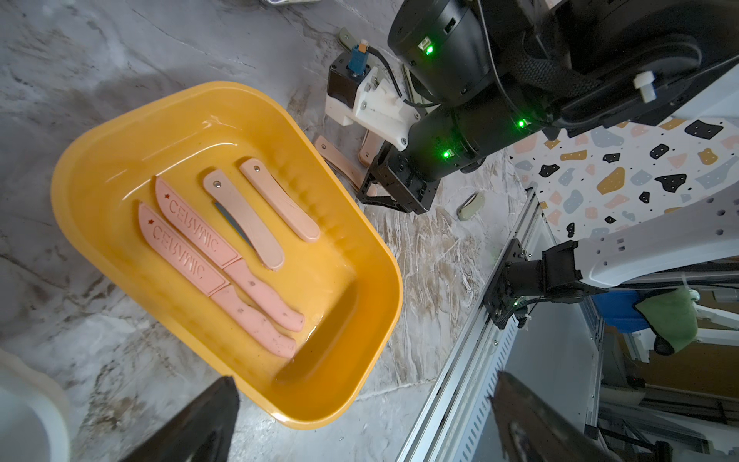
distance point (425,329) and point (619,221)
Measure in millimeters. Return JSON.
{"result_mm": 614}
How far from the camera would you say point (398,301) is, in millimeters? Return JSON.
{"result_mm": 261}
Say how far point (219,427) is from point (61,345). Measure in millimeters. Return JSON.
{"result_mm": 175}
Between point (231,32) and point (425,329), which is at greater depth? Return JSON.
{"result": "point (425,329)"}
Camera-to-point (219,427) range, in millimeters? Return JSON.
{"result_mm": 83}
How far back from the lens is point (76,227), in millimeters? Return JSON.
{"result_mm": 138}
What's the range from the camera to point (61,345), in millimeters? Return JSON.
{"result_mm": 169}
